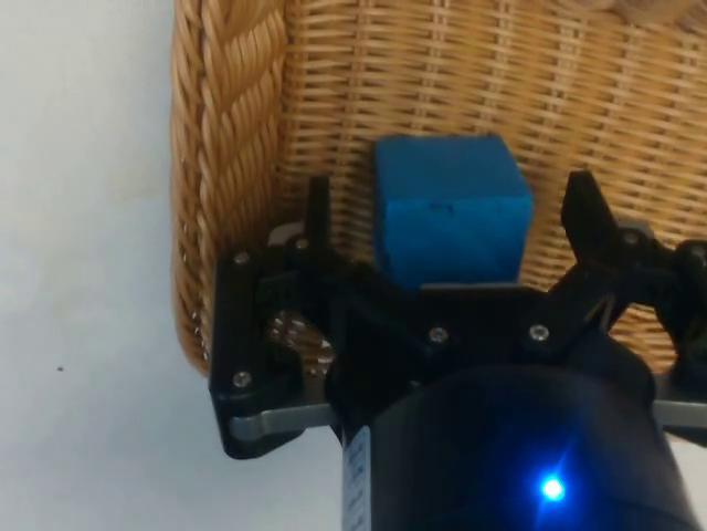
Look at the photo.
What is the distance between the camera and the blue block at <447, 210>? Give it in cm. 22.1 centimetres.
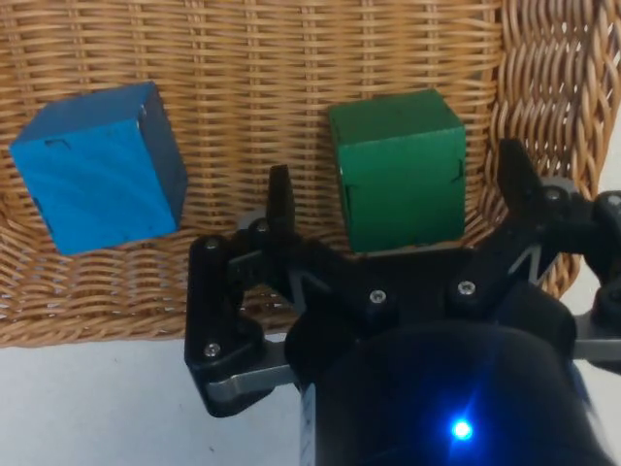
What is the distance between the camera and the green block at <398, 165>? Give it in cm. 23.7 centimetres.
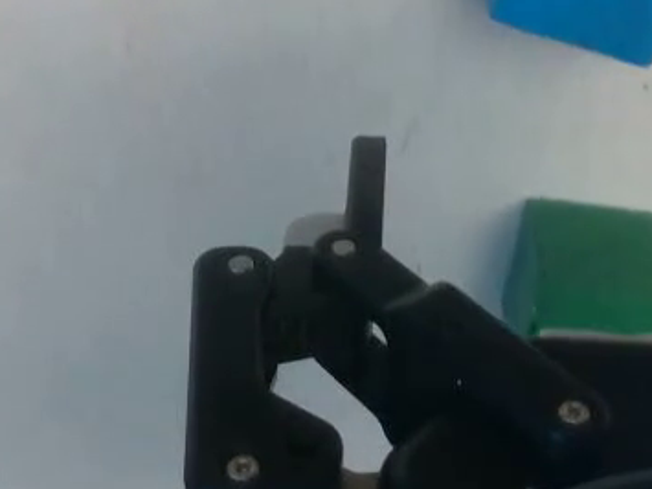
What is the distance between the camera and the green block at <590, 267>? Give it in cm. 37.5 centimetres.
